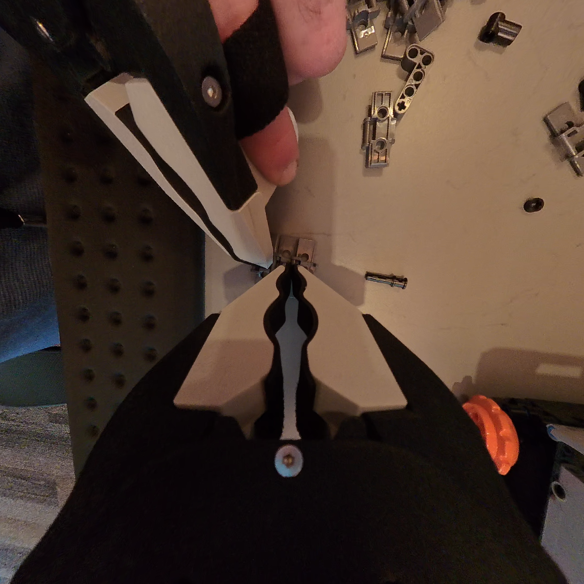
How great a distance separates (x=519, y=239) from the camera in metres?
0.144

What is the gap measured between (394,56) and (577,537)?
24.9cm

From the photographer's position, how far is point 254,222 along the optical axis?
0.342ft

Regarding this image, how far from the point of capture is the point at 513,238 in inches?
5.67

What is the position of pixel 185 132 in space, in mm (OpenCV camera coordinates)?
(-29, -43, 66)

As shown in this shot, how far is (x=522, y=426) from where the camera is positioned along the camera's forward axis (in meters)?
0.138

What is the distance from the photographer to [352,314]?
9.5 cm

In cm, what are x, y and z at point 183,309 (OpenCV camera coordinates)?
(-7.0, 1.1, 15.7)

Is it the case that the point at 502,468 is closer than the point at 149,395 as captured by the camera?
No

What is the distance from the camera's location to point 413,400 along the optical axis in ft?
0.213

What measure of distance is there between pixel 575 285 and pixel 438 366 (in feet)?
0.295

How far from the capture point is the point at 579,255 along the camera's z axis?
0.141m

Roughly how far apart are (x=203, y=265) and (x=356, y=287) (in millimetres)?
103

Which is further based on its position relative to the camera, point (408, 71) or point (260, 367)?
point (408, 71)

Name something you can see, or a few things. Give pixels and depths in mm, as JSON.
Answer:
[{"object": "orange wheel", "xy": [493, 436], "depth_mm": 130}, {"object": "desk", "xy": [442, 237], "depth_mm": 148}, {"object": "black pin", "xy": [386, 280], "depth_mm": 151}]

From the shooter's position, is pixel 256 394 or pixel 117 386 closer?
pixel 256 394

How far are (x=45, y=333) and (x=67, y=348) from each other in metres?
0.127

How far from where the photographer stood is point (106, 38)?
0.056 meters
